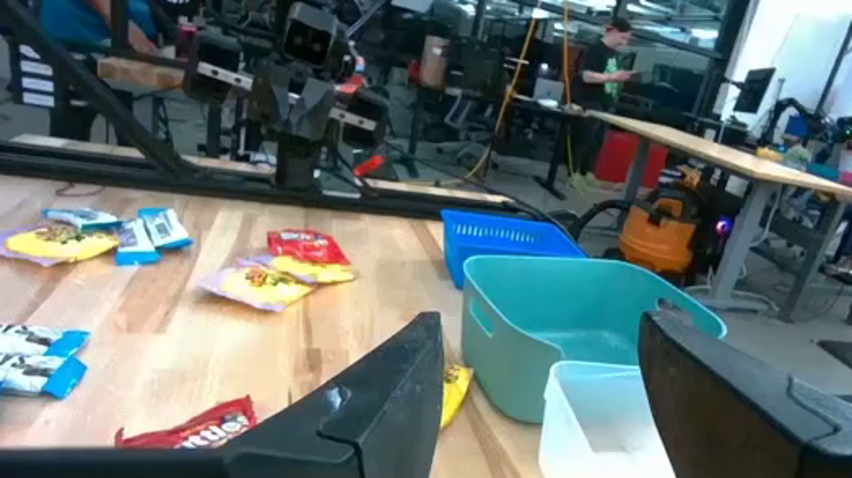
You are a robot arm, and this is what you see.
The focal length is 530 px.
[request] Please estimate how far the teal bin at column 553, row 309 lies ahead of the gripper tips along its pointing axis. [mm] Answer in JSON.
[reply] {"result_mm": 360}
